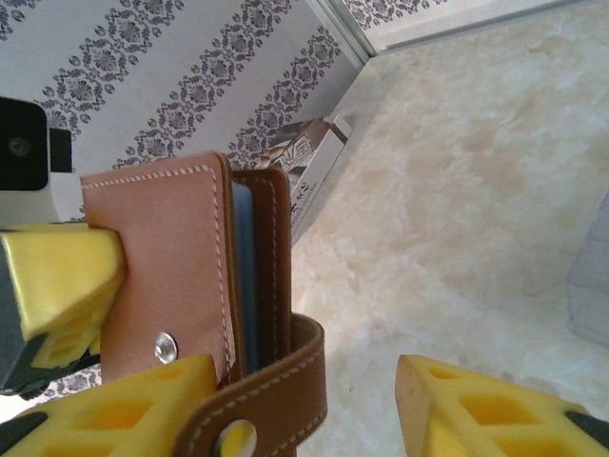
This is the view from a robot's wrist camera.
I need to know whether the brown card holder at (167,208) is less than 90 millimetres from the hand's fingertips. (Y/N)
Y
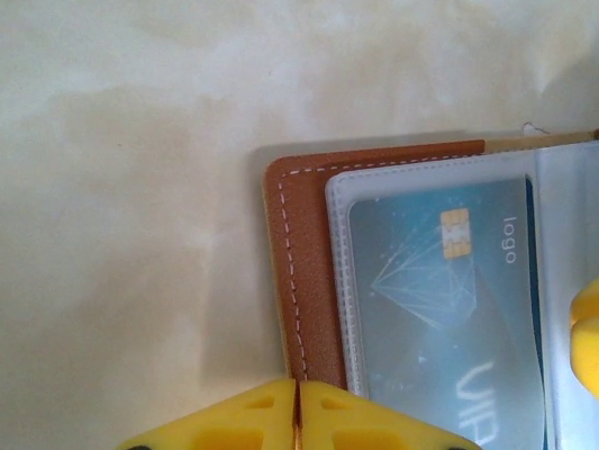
I need to know whether the card holder at (596,189) is less than 160 millimetres from the hand's fingertips. (Y/N)
Y
